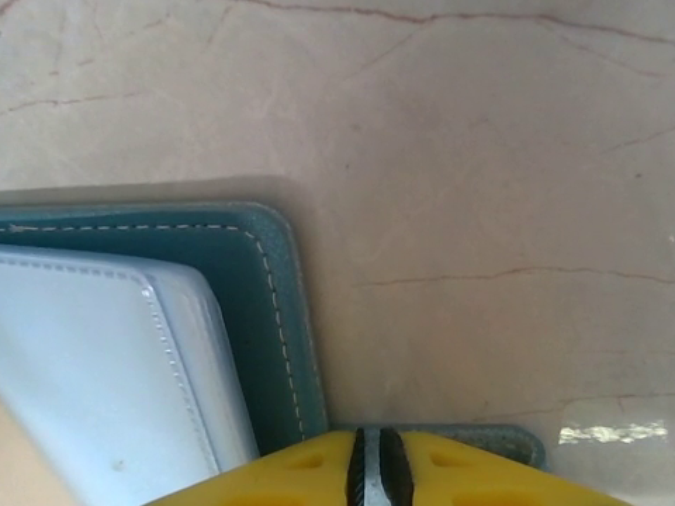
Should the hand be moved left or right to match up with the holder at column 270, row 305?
Left

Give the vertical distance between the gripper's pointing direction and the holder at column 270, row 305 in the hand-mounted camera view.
Up by 3.1 cm

